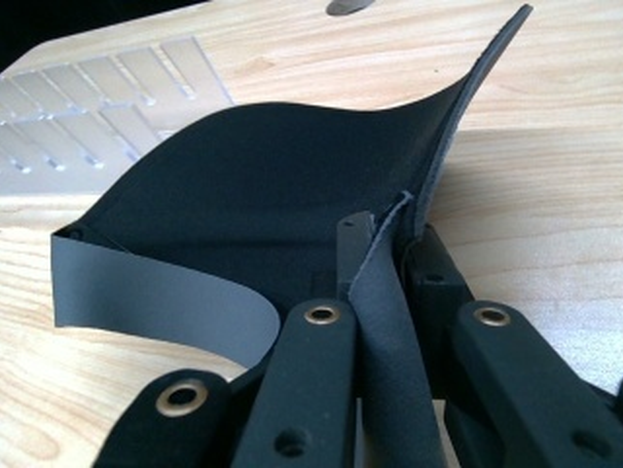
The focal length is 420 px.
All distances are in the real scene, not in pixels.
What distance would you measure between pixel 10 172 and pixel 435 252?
34.7cm

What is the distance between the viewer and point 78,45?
59.4cm

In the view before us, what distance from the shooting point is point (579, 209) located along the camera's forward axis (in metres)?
0.167

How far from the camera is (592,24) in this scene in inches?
9.36

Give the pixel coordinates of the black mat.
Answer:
(257, 184)

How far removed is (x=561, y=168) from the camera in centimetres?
18.2

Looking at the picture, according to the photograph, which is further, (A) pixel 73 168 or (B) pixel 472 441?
(A) pixel 73 168

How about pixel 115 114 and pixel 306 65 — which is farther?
pixel 306 65

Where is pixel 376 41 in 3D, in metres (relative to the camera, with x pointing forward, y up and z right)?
(0.317, 0.146, 0.050)

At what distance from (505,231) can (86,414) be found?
0.659 ft

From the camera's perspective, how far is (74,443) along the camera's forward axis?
189mm

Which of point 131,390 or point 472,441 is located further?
point 131,390

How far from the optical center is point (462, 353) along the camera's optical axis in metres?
0.068

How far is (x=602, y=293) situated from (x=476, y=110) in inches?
4.84

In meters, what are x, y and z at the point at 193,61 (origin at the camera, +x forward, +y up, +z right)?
(0.269, 0.107, -0.073)

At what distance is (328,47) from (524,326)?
0.317 metres

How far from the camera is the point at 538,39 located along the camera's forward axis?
0.246 m

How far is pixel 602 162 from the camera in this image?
0.578 feet
